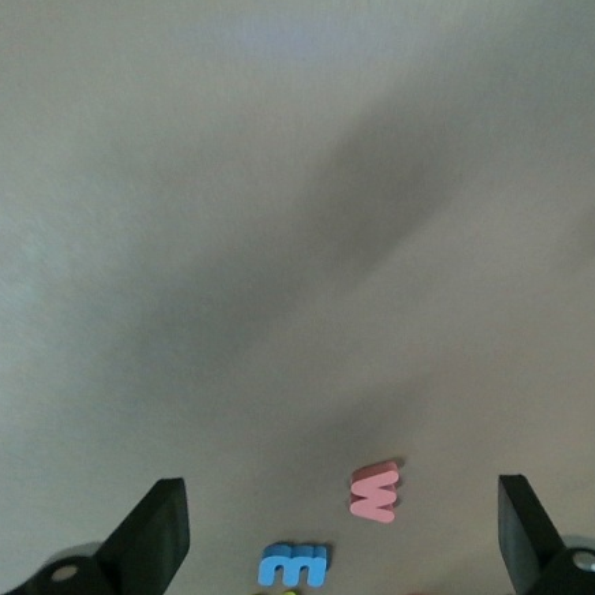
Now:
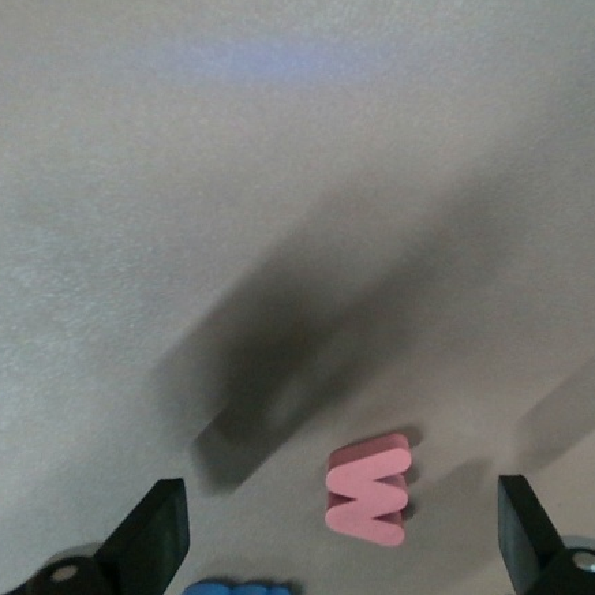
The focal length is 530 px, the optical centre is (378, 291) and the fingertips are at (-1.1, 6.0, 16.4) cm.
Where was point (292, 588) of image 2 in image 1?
[328, 547]
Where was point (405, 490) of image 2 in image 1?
[395, 492]
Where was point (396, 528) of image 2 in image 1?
[389, 512]
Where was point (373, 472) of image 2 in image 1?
[377, 483]
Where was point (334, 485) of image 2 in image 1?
[355, 490]
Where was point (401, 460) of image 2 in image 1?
[393, 477]
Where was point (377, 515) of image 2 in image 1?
[379, 506]
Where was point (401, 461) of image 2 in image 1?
[393, 477]
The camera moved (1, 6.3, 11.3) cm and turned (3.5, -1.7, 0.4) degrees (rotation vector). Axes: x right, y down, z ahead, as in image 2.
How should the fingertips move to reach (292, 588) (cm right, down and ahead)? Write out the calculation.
Match in image 1: (328, 547)
Lens distortion: small
With the camera's turn undone = (328, 547) rotated by (-3.5, 1.7, -0.4) degrees = (344, 588)
Disparity in x = 344 - 292 = 52 px
Pixels from centre = 344 - 378 = -34 px
Depth = (focal length * move right - pixels from centre * move ahead) / disparity = (530 * 1 - (-34) * 11.3) / 52 = (530 - (-384.2)) / 52 = 914.2 / 52 = 17.6 cm
Right of the camera = (x - centre x) * depth / focal length = (292 - 378) * 17.6 / 530 = -2.9 cm
Down from the camera = (y - centre y) * depth / focal length = (588 - 291) * 17.6 / 530 = 9.9 cm
Offset = (right, down, depth) - fingertips = (-2.9, 9.9, 17.6) - (-1.1, 6.0, 16.4) = (-1.8, 3.9, 1.2) cm
Between the fingers? no
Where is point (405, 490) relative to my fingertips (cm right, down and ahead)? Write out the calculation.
Match in image 1: (395, 492)
Lens distortion: small
With the camera's turn undone = (395, 492) rotated by (-3.5, 1.7, -0.4) degrees = (413, 530)
Disparity in y = 530 - 490 = 40 px
Pixels from centre = 530 - 291 = 239 px
Depth = (focal length * move down - pixels from centre * move ahead) / disparity = (530 * 6.3 - 239 * 11.3) / 40 = (3339 - 2700.7) / 40 = 638.3 / 40 = 16.0 cm
Right of the camera = (x - centre x) * depth / focal length = (405 - 378) * 16.0 / 530 = 0.8 cm
Down from the camera = (y - centre y) * depth / focal length = (490 - 291) * 16.0 / 530 = 6.0 cm
Offset = (right, down, depth) - fingertips = (0.8, 6.0, 16.0) - (-1.1, 6.0, 16.4) = (1.9, 0.0, -0.4) cm
Between the fingers? yes
